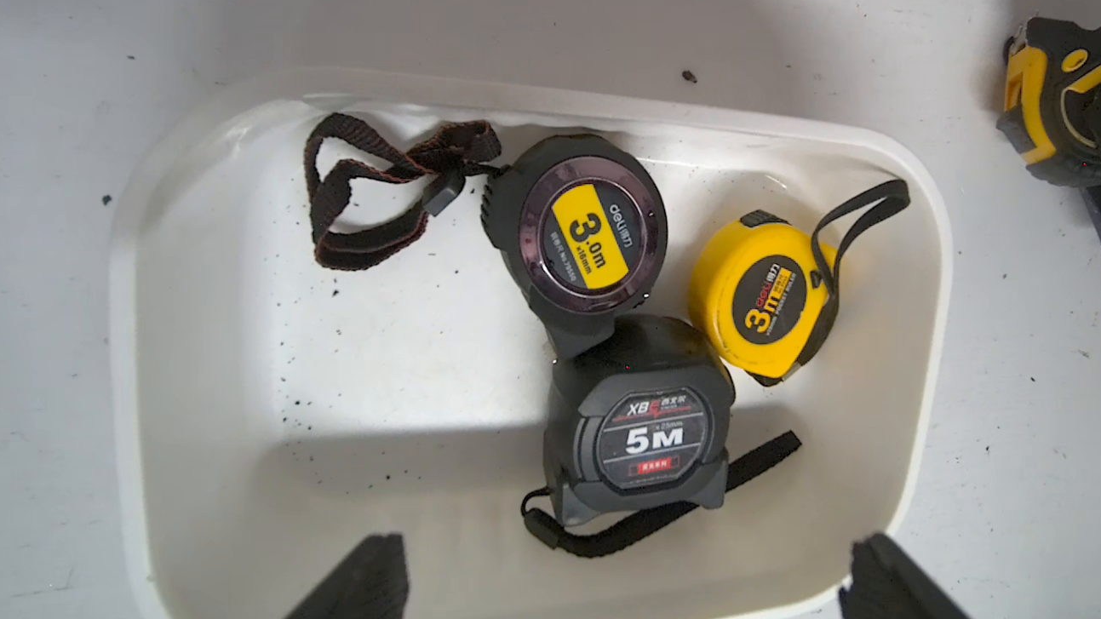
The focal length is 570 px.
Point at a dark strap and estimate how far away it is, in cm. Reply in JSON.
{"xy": [639, 523], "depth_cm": 22.3}
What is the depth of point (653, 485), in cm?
20.9
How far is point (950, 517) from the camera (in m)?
0.319
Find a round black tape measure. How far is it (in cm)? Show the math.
Location: (571, 207)
Edges: (533, 146), (629, 308)
Apparent size = √((629 − 533)² + (308 − 146)²) = 188 px
Physical size ≈ 6.1 cm
Distance from the camera = focal length × physical size ÷ apparent size = 570 × 6.1 ÷ 188 = 18.5 cm
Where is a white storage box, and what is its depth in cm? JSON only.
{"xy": [333, 405], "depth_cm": 21.1}
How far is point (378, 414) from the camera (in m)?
0.216
